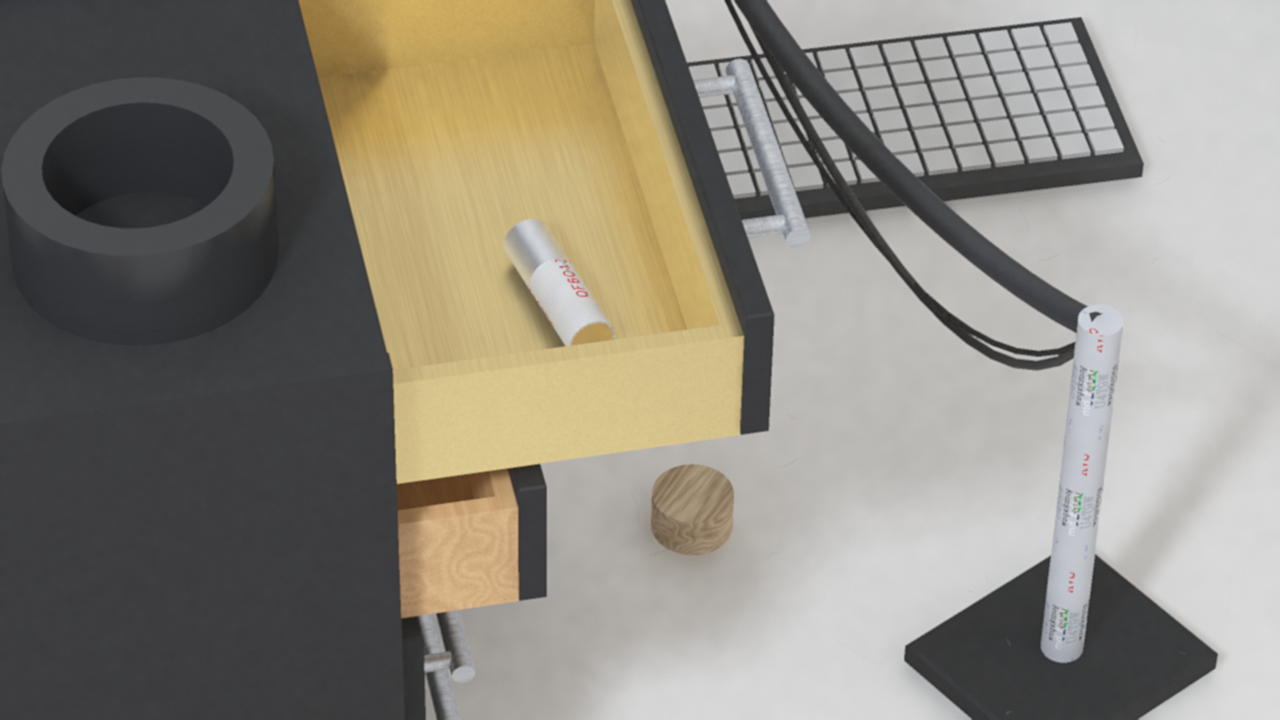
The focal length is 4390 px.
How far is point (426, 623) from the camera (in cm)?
212.2
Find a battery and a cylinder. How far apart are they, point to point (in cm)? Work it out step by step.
Battery: at (556, 284), depth ≈ 184.9 cm
Cylinder: at (692, 509), depth ≈ 221.8 cm
Difference across the image ≈ 12.4 cm
Depth difference = 221.8 - 184.9 = 36.9 cm
Total distance = √(difference across the image² + depth difference²) = √(12.4² + 36.9²) = 38.9 cm
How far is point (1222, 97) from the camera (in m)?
2.494
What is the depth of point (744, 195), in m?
2.404
